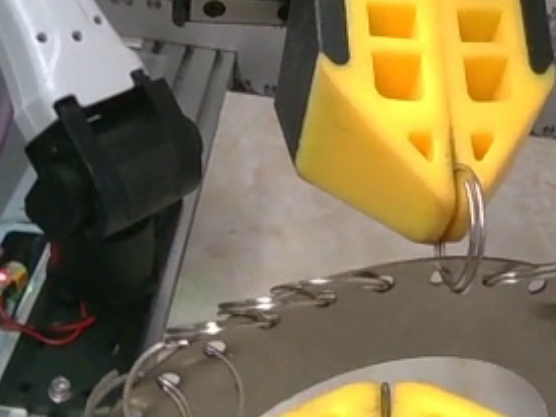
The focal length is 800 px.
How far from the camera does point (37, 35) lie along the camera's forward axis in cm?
43.0

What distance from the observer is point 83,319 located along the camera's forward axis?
51.1 cm

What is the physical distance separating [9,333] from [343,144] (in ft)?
1.32

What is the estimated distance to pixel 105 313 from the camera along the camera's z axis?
0.52m

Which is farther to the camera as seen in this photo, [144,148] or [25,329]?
[25,329]

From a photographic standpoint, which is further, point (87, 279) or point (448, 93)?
point (87, 279)

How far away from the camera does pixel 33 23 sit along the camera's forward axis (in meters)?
0.43

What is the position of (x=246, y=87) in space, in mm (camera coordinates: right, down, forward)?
(-30, -122, 803)

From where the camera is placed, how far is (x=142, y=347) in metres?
0.51

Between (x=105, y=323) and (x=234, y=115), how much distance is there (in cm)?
25.5

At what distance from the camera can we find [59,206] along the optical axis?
0.45 meters

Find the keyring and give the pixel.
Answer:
[474,246]

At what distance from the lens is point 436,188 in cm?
14.6

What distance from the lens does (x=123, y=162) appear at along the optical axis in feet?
1.44

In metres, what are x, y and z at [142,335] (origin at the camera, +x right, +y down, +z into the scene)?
(-0.081, 0.077, 0.512)

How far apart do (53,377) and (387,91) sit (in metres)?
0.38

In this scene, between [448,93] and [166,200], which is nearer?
[448,93]

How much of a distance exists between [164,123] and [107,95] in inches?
1.35
